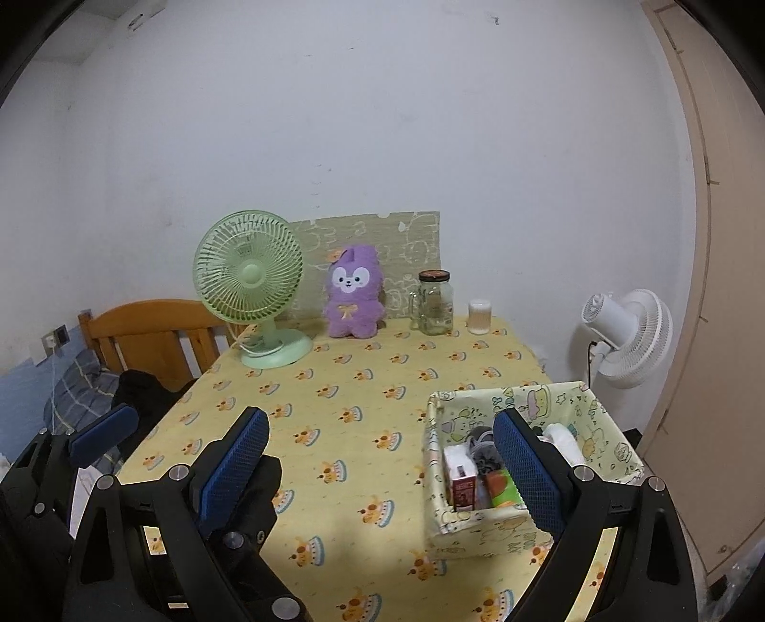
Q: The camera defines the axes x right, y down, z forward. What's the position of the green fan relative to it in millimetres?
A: (-227, -120, 461)
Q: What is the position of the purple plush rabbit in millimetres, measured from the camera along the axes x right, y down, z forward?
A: (-59, -45, 666)
